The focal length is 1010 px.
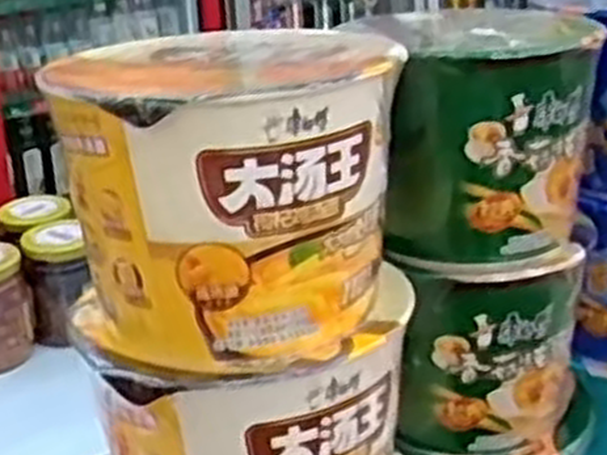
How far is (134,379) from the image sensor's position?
1.261ft

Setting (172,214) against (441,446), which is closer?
(172,214)

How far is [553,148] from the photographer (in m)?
0.46

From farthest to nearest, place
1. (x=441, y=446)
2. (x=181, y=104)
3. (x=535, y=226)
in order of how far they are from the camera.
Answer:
(x=441, y=446) > (x=535, y=226) > (x=181, y=104)

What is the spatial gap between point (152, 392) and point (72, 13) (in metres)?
2.29

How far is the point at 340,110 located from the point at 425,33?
18.0cm

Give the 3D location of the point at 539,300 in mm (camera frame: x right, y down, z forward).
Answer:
(112, 35, 483)

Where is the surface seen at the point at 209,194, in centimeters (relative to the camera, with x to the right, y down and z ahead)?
(-3.3, -1.2, 35.7)

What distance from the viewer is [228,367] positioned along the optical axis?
38.5 cm

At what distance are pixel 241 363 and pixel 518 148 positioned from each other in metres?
0.16

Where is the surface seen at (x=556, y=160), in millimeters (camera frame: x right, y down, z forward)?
(117, -31, 466)

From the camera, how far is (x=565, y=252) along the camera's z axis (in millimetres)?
486

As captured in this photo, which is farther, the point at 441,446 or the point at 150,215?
the point at 441,446

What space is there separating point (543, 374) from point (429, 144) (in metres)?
0.13

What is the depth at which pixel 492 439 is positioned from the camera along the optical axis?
1.705 ft

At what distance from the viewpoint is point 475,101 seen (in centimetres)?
46.0

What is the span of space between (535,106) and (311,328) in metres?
0.15

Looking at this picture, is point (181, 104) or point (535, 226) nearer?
point (181, 104)

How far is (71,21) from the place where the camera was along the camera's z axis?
2.53 m

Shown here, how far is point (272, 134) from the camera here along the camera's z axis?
35.1 centimetres

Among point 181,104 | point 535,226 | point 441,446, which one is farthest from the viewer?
point 441,446

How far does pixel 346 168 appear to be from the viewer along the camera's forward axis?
0.37 metres

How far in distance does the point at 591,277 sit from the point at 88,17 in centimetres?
217.3
